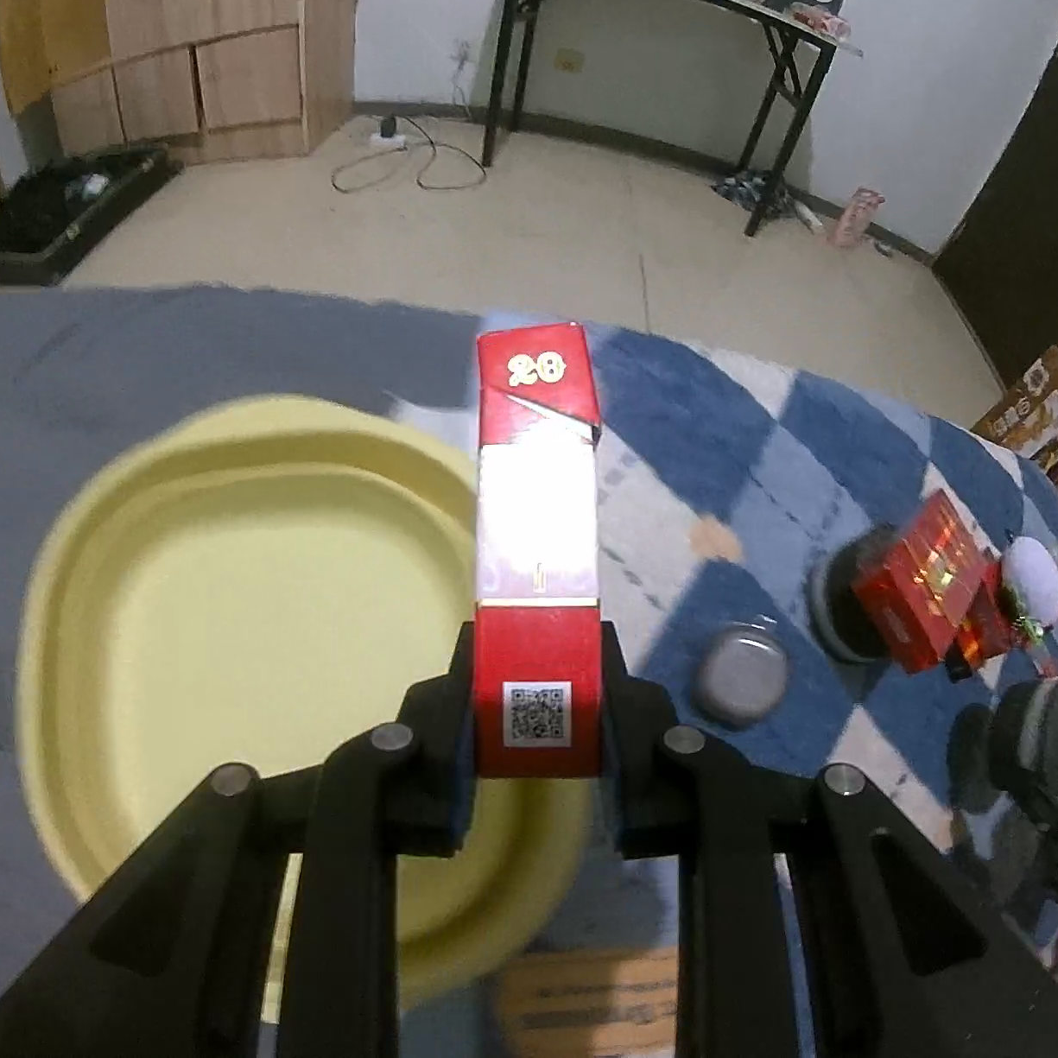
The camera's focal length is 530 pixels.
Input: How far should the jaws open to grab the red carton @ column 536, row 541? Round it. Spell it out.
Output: Two centimetres.
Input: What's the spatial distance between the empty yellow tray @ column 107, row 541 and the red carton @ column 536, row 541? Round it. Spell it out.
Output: Twenty-three centimetres.
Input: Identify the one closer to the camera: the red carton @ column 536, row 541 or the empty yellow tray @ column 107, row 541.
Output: The red carton.
